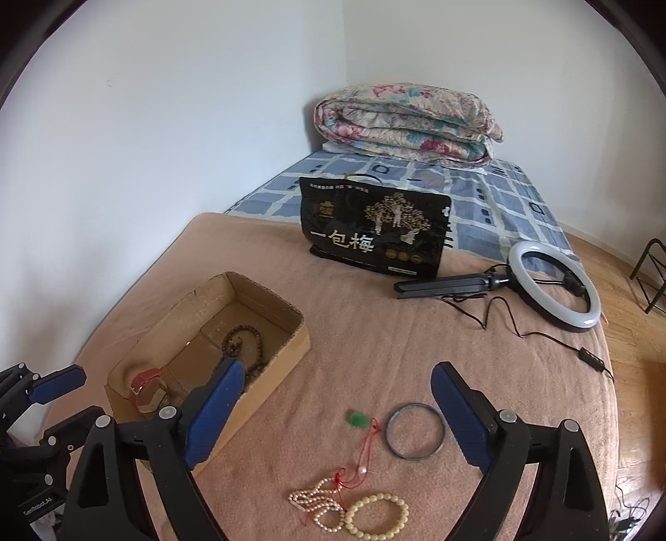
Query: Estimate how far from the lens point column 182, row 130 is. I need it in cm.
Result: 44.5 cm.
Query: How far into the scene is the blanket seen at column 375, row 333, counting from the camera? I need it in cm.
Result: 34.5 cm.
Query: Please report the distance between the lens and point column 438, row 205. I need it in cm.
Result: 31.6 cm.
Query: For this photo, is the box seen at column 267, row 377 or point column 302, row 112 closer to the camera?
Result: The box seen at column 267, row 377.
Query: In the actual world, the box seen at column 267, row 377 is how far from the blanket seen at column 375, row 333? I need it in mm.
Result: 160 mm.
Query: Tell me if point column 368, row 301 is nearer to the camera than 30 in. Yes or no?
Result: Yes.
